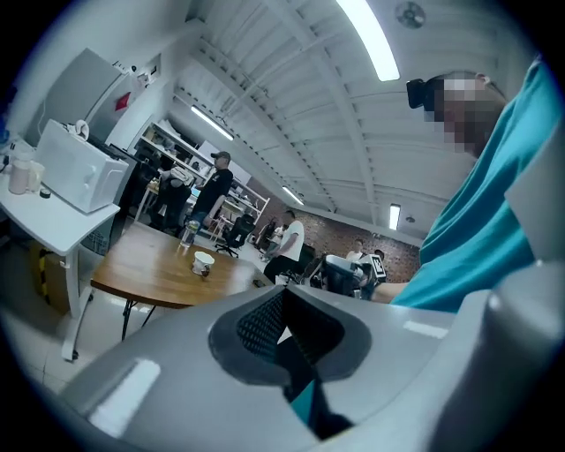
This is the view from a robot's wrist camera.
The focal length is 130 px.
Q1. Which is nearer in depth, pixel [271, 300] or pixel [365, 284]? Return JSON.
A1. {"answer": "pixel [271, 300]"}

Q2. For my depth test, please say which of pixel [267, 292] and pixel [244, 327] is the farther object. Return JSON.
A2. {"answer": "pixel [267, 292]"}

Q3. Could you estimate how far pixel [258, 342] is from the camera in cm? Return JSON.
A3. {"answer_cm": 7.0}

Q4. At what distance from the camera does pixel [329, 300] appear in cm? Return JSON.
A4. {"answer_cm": 7.7}

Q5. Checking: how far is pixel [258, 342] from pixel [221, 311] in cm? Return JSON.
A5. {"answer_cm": 3.6}

